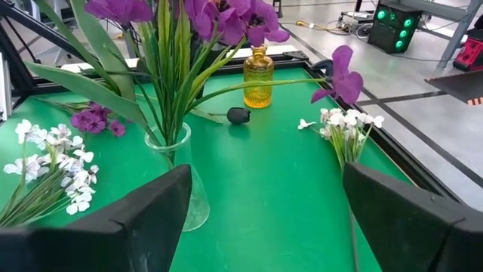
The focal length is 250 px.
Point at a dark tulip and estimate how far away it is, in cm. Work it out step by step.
Pixel: (238, 113)
Edges: (227, 115), (249, 115)
Span in pixels = 249 - 227 = 22 px
Actual span ~ 4.5 cm
Distance from the camera = focal length * actual span / span in pixels = 250 * 4.5 / 22 = 51.1 cm
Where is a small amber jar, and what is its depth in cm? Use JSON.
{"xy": [259, 63], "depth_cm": 50.7}
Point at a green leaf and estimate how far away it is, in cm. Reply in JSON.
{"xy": [84, 86], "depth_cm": 15.4}
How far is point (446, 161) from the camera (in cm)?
161.4
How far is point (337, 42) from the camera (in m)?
3.322
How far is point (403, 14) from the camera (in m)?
2.801
